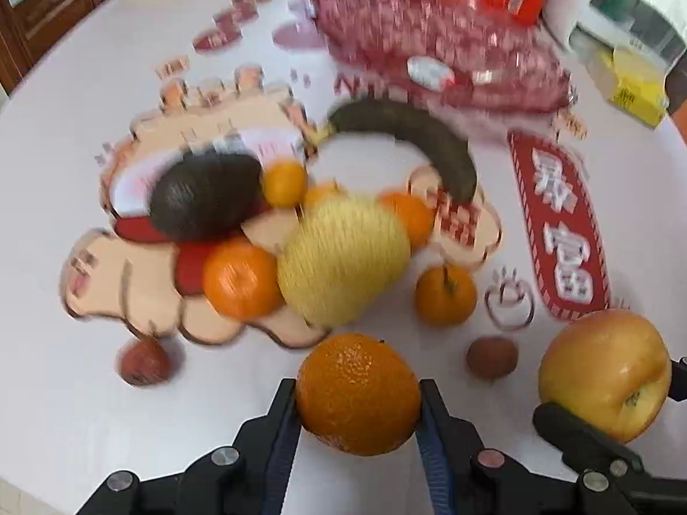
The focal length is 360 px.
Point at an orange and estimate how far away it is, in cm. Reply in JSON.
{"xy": [355, 389], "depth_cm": 9.7}
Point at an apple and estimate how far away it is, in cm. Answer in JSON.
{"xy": [605, 368], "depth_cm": 11.1}
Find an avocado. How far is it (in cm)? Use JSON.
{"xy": [209, 192], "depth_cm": 19.3}
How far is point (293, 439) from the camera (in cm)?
10.0
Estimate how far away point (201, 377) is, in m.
0.20
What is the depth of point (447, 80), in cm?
32.4
